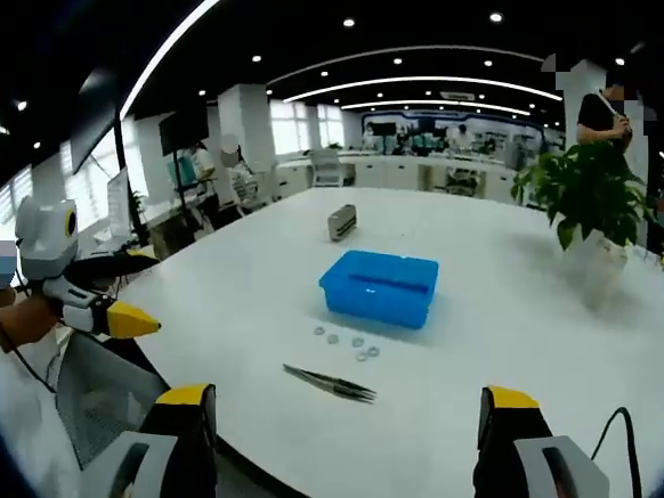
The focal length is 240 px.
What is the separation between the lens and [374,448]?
0.170 m

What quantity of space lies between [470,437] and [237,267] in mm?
519

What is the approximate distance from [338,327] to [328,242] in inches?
11.88

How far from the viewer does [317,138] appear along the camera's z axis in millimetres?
5736

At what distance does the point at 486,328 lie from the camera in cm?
29.7

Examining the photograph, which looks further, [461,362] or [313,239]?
[313,239]

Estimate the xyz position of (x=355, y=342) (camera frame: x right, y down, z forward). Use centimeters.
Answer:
(3.1, 12.5, 30.5)

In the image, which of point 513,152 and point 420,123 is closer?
point 513,152

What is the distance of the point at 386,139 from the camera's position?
527.3 cm

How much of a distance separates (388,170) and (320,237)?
2.337m

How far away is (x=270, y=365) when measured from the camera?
0.274 meters

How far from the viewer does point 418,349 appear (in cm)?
28.3

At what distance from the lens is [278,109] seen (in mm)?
4781

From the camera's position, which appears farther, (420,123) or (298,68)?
(420,123)

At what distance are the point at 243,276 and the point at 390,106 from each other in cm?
617.6

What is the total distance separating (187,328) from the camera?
335 millimetres

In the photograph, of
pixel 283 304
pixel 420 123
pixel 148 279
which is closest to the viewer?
pixel 283 304

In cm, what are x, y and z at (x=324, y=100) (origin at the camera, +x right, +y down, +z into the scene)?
(-23.3, -370.1, 519.3)

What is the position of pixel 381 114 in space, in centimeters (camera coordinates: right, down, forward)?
(120.1, -347.3, 540.1)

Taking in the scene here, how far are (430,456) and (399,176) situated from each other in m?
2.778

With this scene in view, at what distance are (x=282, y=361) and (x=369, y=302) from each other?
144mm

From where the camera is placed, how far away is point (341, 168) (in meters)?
3.001

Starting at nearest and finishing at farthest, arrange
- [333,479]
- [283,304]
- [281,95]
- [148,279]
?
[333,479], [283,304], [148,279], [281,95]
